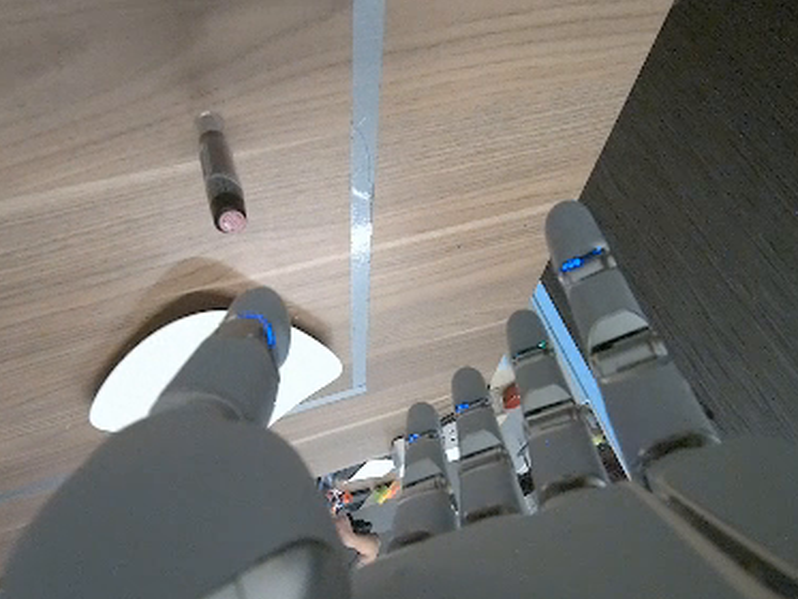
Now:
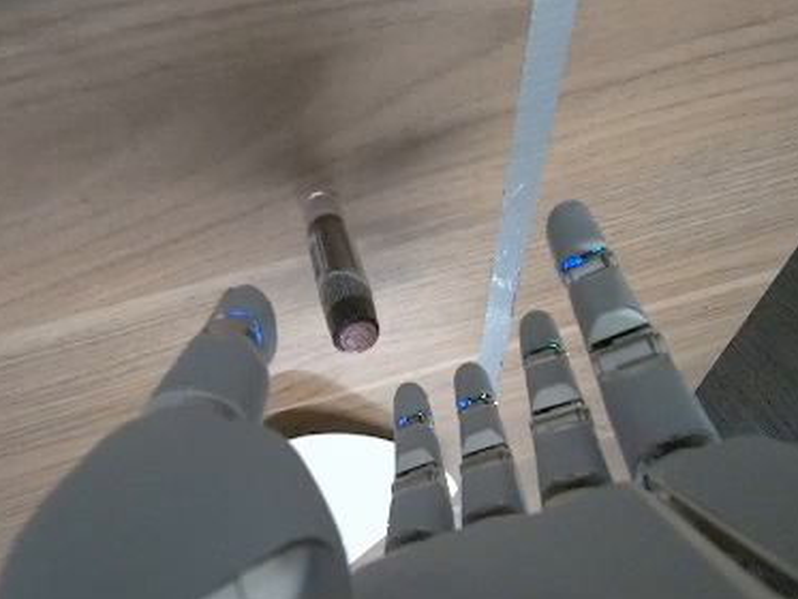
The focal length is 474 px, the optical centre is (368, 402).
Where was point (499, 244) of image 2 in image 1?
[354, 163]
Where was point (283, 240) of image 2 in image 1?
[181, 148]
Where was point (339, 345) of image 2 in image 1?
[219, 228]
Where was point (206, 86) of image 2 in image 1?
[114, 26]
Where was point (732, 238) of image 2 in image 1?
[534, 171]
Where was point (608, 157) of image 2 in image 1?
[427, 101]
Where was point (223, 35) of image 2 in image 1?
out of view
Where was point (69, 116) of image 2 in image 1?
[8, 41]
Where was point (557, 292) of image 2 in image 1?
[405, 204]
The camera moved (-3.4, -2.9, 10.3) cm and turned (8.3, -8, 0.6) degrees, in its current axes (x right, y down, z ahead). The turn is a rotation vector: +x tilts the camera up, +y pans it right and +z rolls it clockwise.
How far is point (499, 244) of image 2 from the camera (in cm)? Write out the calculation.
Match in image 1: (354, 163)
Lens distortion: small, but non-square pixels can throw off triangulation
Depth ≈ 25.9 cm
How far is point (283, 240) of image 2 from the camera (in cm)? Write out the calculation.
Match in image 1: (181, 148)
Lens distortion: small, but non-square pixels can throw off triangulation
Depth ≈ 22.5 cm
